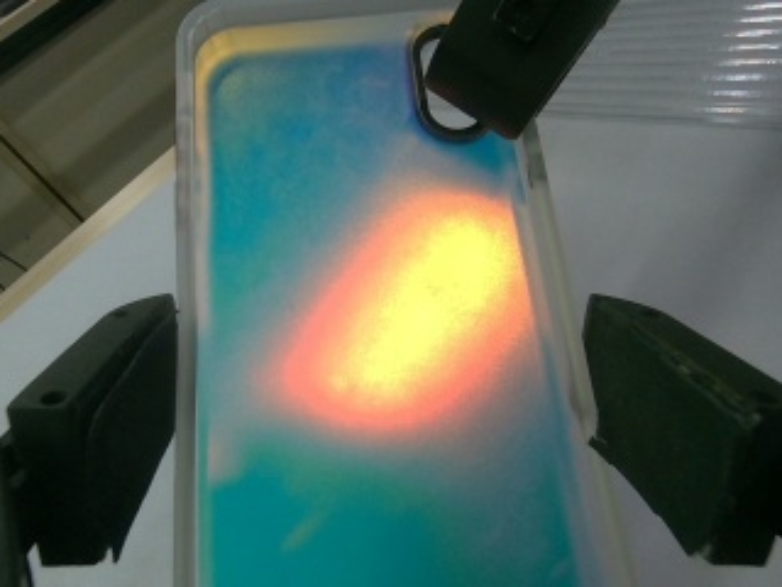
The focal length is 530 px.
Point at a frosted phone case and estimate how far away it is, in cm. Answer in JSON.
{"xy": [380, 470], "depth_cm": 8.2}
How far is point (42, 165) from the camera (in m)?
1.331
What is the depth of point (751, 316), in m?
0.150
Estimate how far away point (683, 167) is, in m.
0.194
